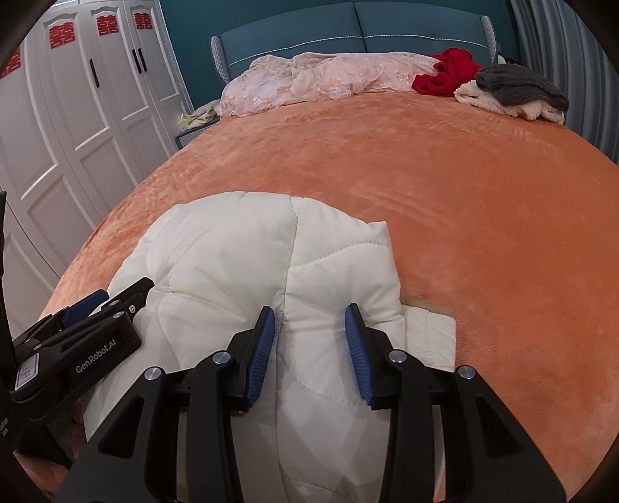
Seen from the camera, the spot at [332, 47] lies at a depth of 40.4 in.
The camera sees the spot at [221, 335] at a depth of 4.1 in.
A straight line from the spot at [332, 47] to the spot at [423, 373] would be 62.6 in long.
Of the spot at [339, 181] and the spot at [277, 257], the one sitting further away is the spot at [339, 181].
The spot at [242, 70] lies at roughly 45.9 in from the camera.
